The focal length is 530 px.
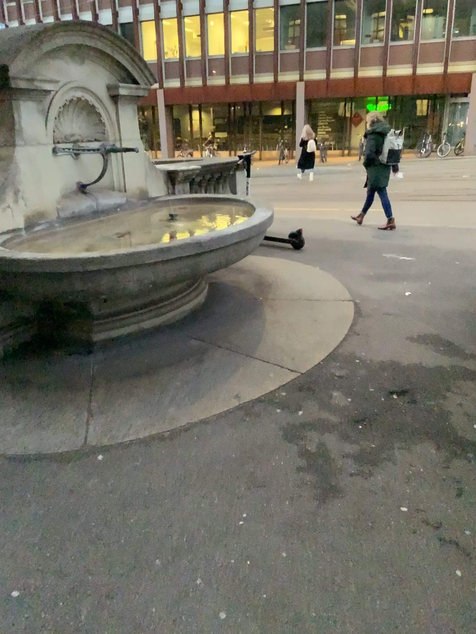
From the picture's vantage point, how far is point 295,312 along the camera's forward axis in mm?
4324

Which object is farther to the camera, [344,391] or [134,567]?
[344,391]

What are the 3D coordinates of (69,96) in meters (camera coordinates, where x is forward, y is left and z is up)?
(4.03, 1.28, 1.63)

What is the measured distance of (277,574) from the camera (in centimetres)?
181

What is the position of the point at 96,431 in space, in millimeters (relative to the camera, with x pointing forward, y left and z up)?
(2701, 718, -619)

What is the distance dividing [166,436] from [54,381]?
984 millimetres

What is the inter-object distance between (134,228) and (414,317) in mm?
2386

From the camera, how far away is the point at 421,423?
2703 mm

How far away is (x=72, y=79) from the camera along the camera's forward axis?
4.00 meters

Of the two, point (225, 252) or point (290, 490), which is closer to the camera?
point (290, 490)

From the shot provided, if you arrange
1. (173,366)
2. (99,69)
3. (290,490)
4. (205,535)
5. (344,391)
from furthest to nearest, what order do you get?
(99,69) > (173,366) > (344,391) > (290,490) > (205,535)

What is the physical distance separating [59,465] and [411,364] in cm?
220

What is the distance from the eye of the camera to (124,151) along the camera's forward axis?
15.8ft

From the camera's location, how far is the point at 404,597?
5.61 ft

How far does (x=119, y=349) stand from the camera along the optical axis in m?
3.69

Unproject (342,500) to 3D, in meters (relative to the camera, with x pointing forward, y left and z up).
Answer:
(2.16, -0.43, -0.78)

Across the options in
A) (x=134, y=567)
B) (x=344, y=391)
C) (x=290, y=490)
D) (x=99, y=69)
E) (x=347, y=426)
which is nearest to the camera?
(x=134, y=567)

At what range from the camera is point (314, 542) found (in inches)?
76.5

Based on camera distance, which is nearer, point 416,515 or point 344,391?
point 416,515

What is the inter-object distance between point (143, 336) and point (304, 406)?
1481 mm

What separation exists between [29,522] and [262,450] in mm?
1048

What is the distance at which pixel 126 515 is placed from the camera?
2.11m

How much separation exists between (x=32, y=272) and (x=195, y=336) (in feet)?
4.25
